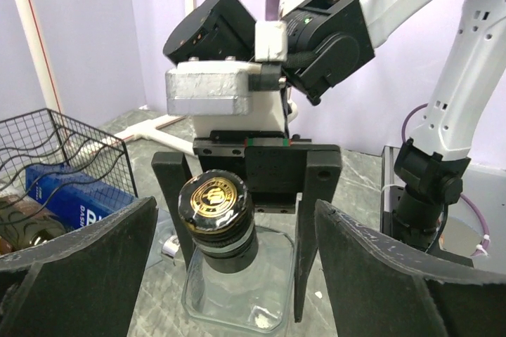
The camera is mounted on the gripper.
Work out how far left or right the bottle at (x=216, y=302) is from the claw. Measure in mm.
left: 12
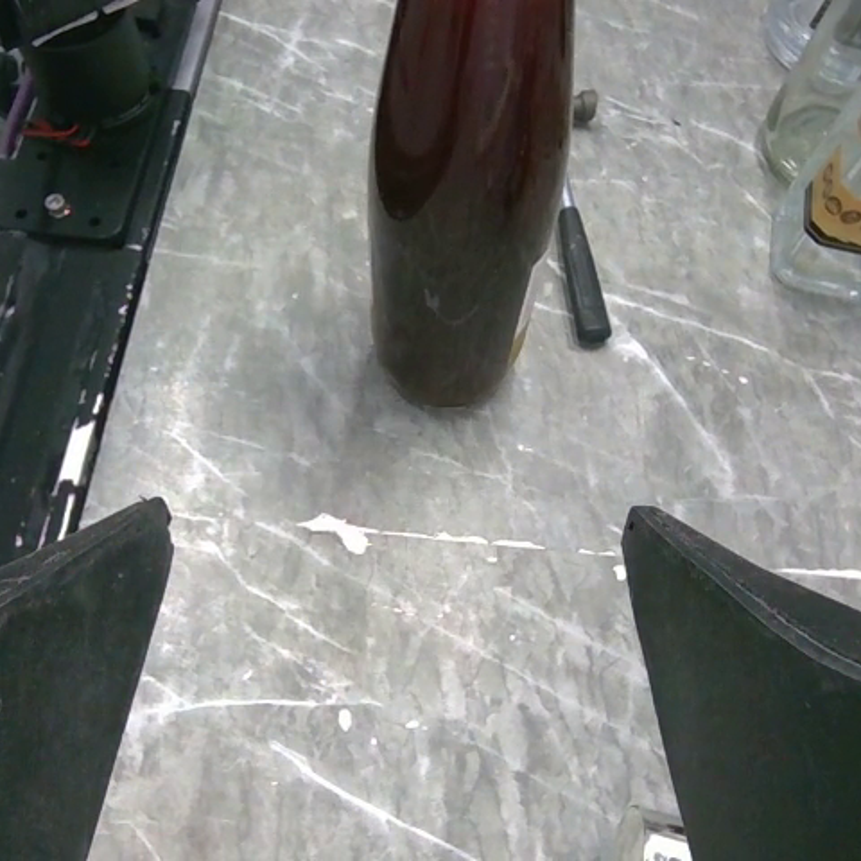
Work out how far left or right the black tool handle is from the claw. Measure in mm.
right: 91
